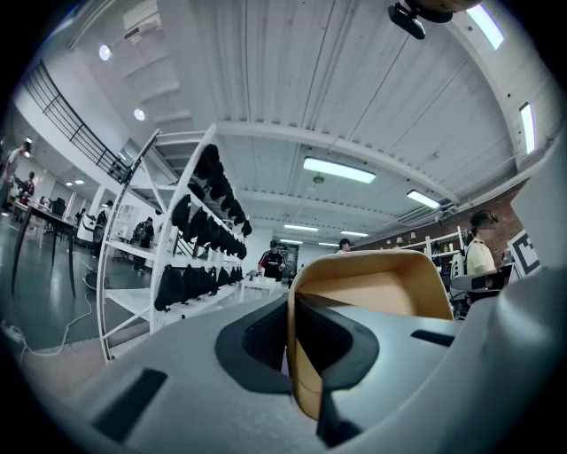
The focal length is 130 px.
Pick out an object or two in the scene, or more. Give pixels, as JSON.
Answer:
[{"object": "tan container", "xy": [382, 297]}, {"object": "white rack", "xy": [128, 299]}]

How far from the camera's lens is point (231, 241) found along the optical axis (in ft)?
4.767

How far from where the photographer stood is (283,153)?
6.916 ft

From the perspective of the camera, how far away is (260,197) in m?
3.303

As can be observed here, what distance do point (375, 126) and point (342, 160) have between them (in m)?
0.789

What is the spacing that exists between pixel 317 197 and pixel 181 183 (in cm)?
312.0

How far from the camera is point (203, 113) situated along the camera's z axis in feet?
4.020

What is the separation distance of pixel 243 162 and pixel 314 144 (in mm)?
1417

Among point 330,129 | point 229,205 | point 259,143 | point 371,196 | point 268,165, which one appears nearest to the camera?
point 229,205

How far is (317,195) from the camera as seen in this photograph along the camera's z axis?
10.735ft

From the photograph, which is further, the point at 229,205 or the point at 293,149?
the point at 293,149

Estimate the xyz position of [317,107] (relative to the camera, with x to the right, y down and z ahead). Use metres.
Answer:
(0.369, -1.474, 1.300)

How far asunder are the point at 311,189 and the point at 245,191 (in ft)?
5.594

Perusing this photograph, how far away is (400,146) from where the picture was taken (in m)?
1.532

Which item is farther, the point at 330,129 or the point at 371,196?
the point at 371,196

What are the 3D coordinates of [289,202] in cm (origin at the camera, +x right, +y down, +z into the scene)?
(4.6, -64.4, 338.8)

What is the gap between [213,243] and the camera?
114.6 centimetres

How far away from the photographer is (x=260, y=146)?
6.525 feet
